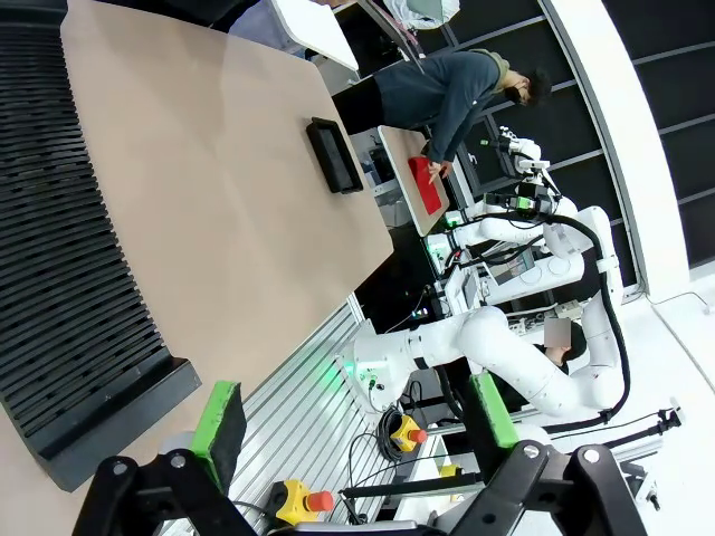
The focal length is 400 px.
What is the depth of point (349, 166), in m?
0.980
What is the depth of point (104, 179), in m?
0.374
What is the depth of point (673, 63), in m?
3.196
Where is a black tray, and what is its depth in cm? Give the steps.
Location: (326, 139)
Opposite edges: (318, 119), (348, 192)
Span in pixels = √((348 − 318)² + (192 − 119)²) = 79 px
True span ≈ 18.7 cm
Distance = focal length × true span ÷ span in pixels = 400 × 18.7 ÷ 79 = 94.7 cm
